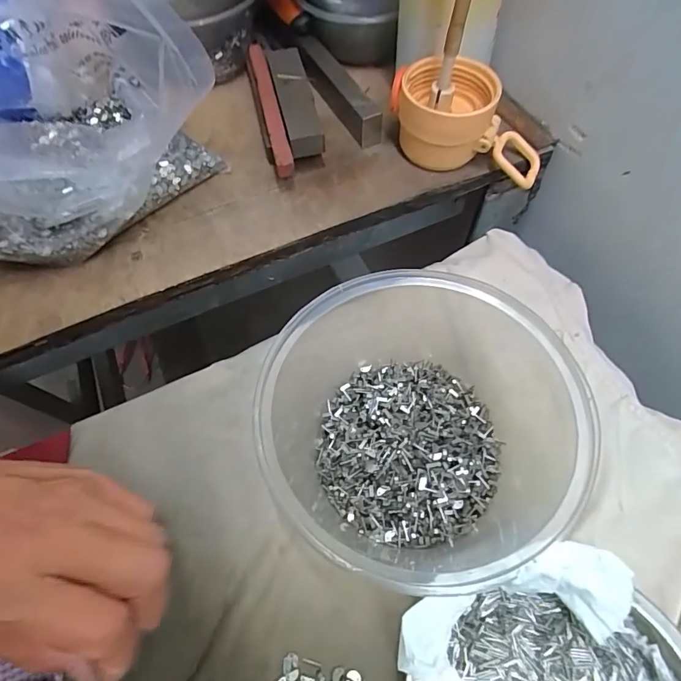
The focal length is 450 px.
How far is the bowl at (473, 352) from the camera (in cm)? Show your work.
Edge pixels: (253, 431), (599, 431)
True size: about 18.0 cm
Apparent size = 599 - 253 = 346 px
Distance = focal length * true size / apparent size = 450 * 18.0 / 346 = 23.4 cm
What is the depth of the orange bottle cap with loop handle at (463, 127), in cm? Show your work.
Edge pixels: (401, 150), (535, 150)
True size: about 9.3 cm
Apparent size = 535 - 401 = 134 px
Distance = focal length * true size / apparent size = 450 * 9.3 / 134 = 31.2 cm
